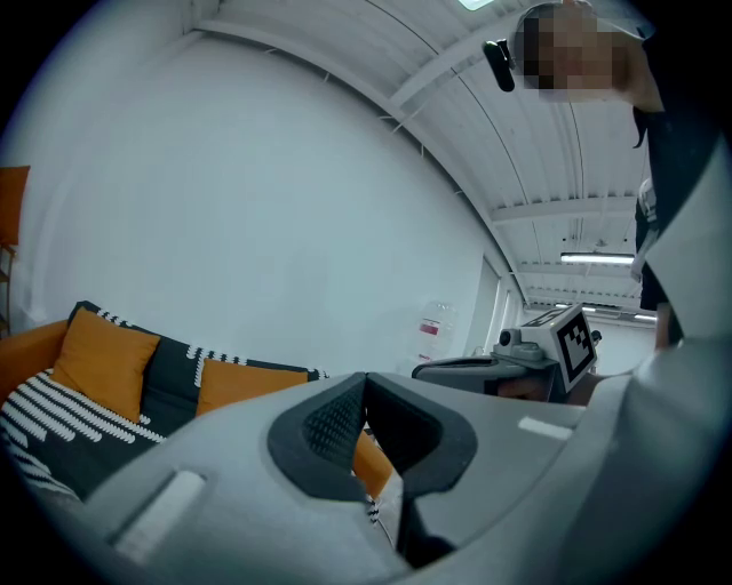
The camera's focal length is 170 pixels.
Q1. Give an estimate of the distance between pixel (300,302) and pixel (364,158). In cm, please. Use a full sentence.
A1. The direct distance between pixel (300,302) and pixel (364,158) works out to 121.5 centimeters.

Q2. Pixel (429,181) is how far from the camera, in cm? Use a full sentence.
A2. The estimated depth of pixel (429,181) from the camera is 165.7 centimeters.

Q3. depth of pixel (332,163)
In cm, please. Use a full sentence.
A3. Pixel (332,163) has a depth from the camera of 103.6 centimeters.

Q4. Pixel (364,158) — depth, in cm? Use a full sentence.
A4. The camera sees pixel (364,158) at a depth of 117.8 centimeters.

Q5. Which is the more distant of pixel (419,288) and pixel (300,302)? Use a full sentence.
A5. Depth comparison of pixel (419,288) and pixel (300,302): the farther is pixel (419,288).

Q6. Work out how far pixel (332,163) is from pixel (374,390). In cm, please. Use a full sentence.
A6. The distance of pixel (332,163) from pixel (374,390) is about 136.7 centimeters.

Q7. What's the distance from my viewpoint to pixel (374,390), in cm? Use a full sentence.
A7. Pixel (374,390) has a depth from the camera of 9.2 centimeters.

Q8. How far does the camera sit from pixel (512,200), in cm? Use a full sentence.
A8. The estimated depth of pixel (512,200) from the camera is 173.0 centimeters.

